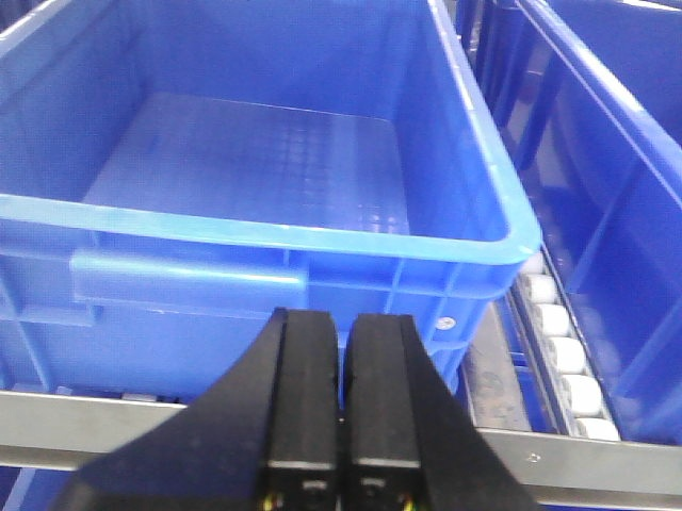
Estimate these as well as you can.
Which one is less deep in the scene, the empty blue plastic crate near (x=268, y=171) or pixel (x=601, y=147)?
[A] pixel (x=601, y=147) [B] the empty blue plastic crate near (x=268, y=171)
=> A
Looking at this photo, is pixel (x=532, y=347) or pixel (x=132, y=163) farther from where the picture was taken?
[A] pixel (x=532, y=347) [B] pixel (x=132, y=163)
=> B
From where this photo was taken, how far away is pixel (x=228, y=374)?
[A] 9 centimetres [B] 17 centimetres
=> A
Determine whether pixel (x=137, y=406) or pixel (x=547, y=132) is closer to the camera.
[A] pixel (x=547, y=132) [B] pixel (x=137, y=406)
=> B
How long would a straight line from the empty blue plastic crate near (x=268, y=171) to pixel (x=137, y=406) be?
[A] 15 centimetres [B] 54 centimetres [C] 29 centimetres [D] 102 centimetres
=> C
